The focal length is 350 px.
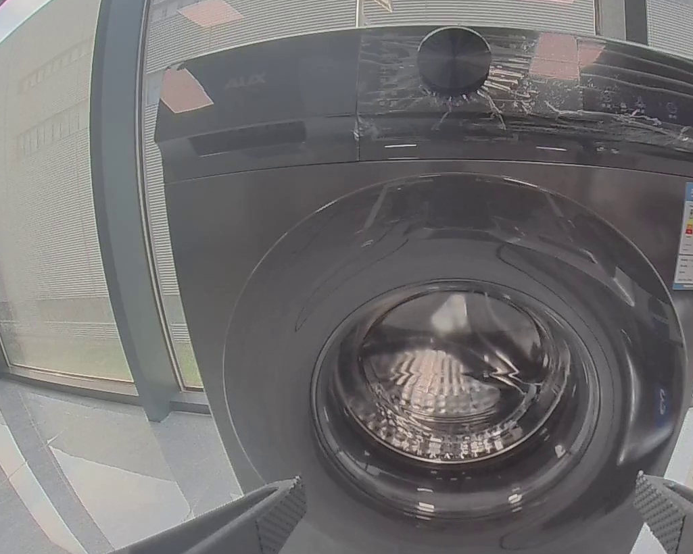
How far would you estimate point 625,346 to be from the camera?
24.4cm

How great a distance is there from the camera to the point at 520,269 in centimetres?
26.0

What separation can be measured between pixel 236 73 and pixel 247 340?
244 mm

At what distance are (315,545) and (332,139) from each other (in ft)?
1.725

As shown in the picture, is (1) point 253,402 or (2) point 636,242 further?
(1) point 253,402

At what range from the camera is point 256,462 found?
1.242 ft

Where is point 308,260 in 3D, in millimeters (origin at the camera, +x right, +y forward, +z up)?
(-32, 302, 14)

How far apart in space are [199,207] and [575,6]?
103.9 centimetres

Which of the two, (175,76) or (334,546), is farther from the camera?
(334,546)

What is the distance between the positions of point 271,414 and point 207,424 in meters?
0.980

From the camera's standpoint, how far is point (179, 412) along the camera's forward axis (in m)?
1.262

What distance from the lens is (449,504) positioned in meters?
0.374

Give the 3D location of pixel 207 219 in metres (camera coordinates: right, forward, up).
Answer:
(-0.138, 0.354, 0.056)

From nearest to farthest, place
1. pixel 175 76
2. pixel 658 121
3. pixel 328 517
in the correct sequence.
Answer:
pixel 658 121 < pixel 175 76 < pixel 328 517

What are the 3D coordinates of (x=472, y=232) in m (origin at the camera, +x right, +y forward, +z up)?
(0.097, 0.263, 0.036)

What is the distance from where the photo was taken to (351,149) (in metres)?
0.296

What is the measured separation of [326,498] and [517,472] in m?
0.239

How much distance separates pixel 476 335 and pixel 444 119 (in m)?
0.210

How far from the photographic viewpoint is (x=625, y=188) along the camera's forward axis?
237mm

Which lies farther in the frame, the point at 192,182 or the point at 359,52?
the point at 192,182

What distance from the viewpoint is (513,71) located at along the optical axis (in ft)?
0.799

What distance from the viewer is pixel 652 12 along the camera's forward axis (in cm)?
59.6

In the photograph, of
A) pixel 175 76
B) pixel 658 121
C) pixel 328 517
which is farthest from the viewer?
pixel 328 517
